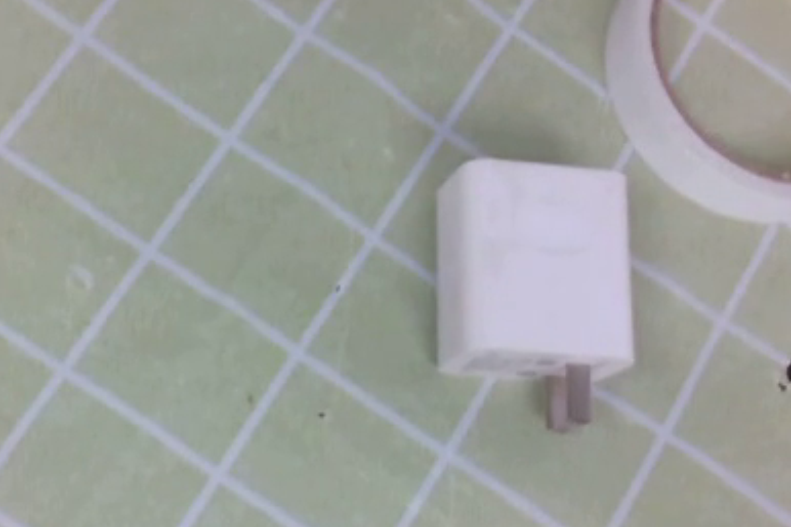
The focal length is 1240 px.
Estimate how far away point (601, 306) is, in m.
0.342
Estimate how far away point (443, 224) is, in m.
0.358
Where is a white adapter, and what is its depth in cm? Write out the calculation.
Location: (531, 234)
Edges: (439, 294), (630, 294)
Span in pixels = 630 - 439 = 191 px
True span: about 5.2 cm
Depth = focal length * true span / span in pixels = 1240 * 5.2 / 191 = 33.8 cm
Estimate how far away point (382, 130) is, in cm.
37.5
